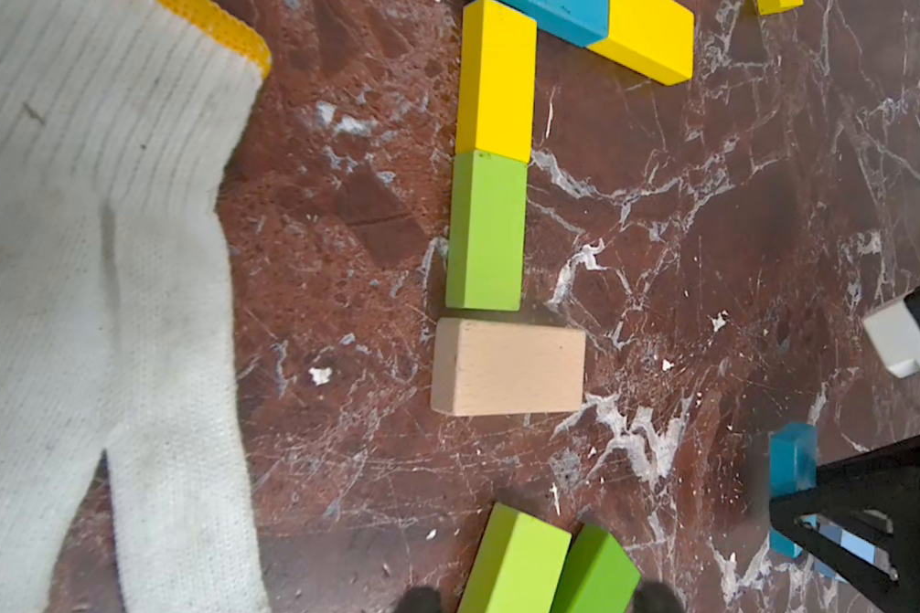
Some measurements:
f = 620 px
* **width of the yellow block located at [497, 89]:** 27 millimeters
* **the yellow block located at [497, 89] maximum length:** 50 millimeters
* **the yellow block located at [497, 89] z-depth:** 212 millimeters
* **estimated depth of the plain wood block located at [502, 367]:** 209 millimeters
